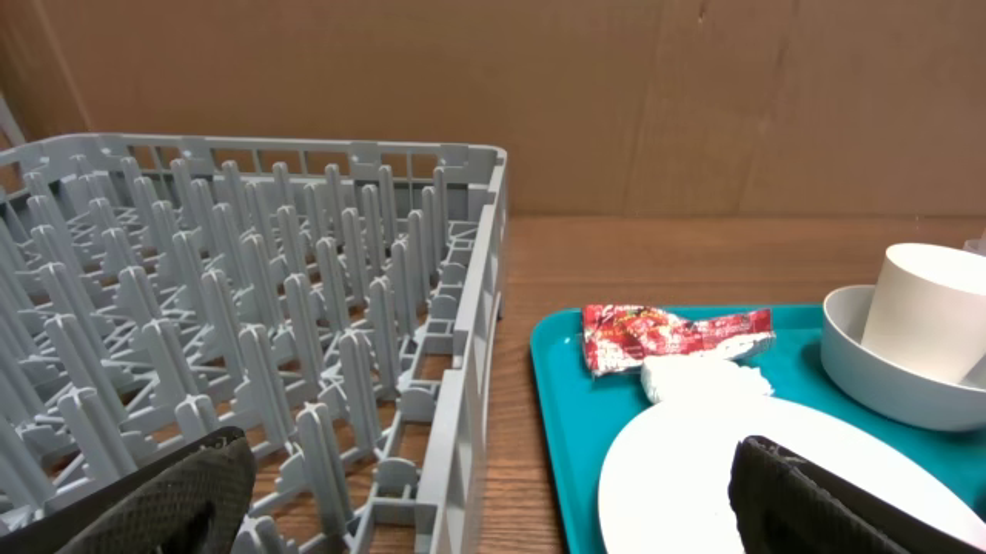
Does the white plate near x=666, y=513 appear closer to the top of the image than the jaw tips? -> No.
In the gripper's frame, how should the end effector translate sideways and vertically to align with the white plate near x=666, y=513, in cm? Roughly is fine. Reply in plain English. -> To line the gripper up with the white plate near x=666, y=513 in its own frame, it should move 9 centimetres to the right and 15 centimetres down.
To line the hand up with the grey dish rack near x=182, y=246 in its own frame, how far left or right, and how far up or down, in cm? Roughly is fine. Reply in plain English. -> To center the grey dish rack near x=182, y=246 on the tool axis, the gripper moves 22 centimetres to the left and 6 centimetres down.
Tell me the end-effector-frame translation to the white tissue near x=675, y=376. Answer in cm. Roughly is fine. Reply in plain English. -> Using the gripper's own axes, the move from the fingertips to the white tissue near x=675, y=376 is 11 centimetres to the right, 12 centimetres down and 19 centimetres forward.
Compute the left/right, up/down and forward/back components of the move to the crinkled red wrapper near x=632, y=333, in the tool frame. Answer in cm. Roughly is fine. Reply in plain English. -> Using the gripper's own axes, the move from the fingertips to the crinkled red wrapper near x=632, y=333 is 10 centimetres to the right, 12 centimetres down and 24 centimetres forward.
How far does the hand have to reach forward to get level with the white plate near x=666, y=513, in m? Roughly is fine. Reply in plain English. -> Along the tool axis, the white plate near x=666, y=513 sits beyond the tool tip by 0.11 metres.
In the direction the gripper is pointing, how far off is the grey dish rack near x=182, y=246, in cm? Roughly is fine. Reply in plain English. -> The fingertips would come level with the grey dish rack near x=182, y=246 after a forward move of 25 centimetres.
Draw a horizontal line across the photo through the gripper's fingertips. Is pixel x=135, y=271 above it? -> Yes.
